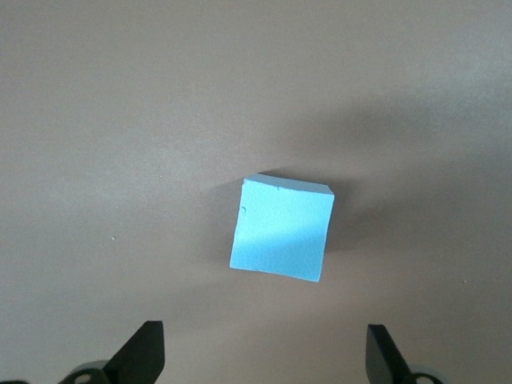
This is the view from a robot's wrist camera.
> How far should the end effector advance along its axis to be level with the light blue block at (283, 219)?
5.2 cm
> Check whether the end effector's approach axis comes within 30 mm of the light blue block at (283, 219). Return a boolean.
false
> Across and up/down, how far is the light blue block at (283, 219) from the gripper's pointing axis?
0.8 cm to the right, then 5.4 cm up
